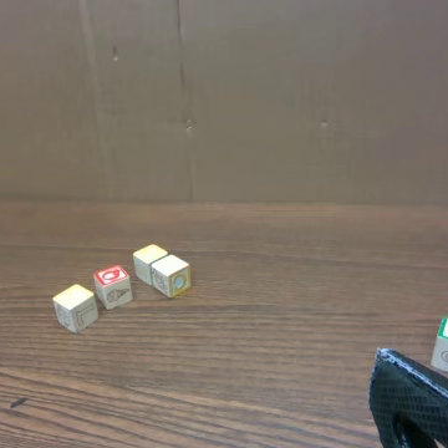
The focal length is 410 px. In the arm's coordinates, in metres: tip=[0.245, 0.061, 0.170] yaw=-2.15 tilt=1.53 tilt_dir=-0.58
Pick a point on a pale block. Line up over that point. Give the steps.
Pale block: at (75, 303)
Where the gripper would land: below the image
Offset right in the image ~ -0.109 m
Offset up in the image ~ 0.237 m
Image right, in the arm's axes = (cos(yaw), sin(yaw)) = (cos(-2.15), sin(-2.15)) = (-0.547, -0.837)
Image up, in the arm's axes = (-sin(yaw), cos(yaw)) = (0.837, -0.547)
Move = offset right * image right + offset up * image up = -0.109 * (-0.547, -0.837) + 0.237 * (0.837, -0.547) = (0.258, -0.038) m
Goal = tip + move = (0.245, 0.061) + (0.258, -0.038) = (0.503, 0.023) m
Distance to move = sqrt(0.258**2 + (-0.038)**2) = 0.261 m
Lined up to begin with (within 0.02 m)? 0.261 >= 0.02, so no
